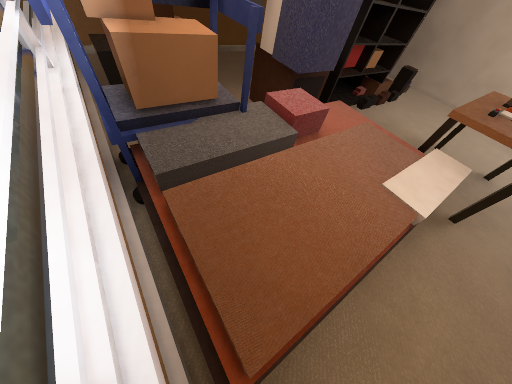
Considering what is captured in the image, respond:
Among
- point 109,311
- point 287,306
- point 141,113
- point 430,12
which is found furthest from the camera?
point 430,12

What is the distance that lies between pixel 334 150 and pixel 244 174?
2.234 ft

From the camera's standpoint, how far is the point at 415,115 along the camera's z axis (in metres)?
3.12

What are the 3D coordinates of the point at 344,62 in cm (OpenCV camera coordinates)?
(101.8, -148.9, 215.8)

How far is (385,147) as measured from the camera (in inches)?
55.32

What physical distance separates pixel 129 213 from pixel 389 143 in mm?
1908

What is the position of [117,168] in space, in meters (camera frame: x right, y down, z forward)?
(-1.063, -0.180, 1.440)

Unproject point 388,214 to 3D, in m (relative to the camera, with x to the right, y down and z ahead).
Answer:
(0.694, 0.118, 0.984)

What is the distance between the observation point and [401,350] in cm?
101.6

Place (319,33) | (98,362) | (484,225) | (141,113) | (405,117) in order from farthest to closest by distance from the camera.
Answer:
1. (405,117)
2. (484,225)
3. (319,33)
4. (141,113)
5. (98,362)

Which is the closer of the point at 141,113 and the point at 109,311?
the point at 109,311

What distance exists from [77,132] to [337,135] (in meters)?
1.44

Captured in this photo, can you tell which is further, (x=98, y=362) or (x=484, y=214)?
(x=484, y=214)

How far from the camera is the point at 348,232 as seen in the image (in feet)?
2.86

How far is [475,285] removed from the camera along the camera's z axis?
133.2 centimetres

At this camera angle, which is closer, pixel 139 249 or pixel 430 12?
pixel 139 249

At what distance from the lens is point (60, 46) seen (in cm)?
90.7

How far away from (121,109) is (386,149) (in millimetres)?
1732

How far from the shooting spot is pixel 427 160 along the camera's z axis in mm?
1365

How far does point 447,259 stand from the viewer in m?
1.43

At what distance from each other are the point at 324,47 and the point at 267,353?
6.926 feet

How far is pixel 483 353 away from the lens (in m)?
1.07

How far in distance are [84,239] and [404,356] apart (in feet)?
4.96
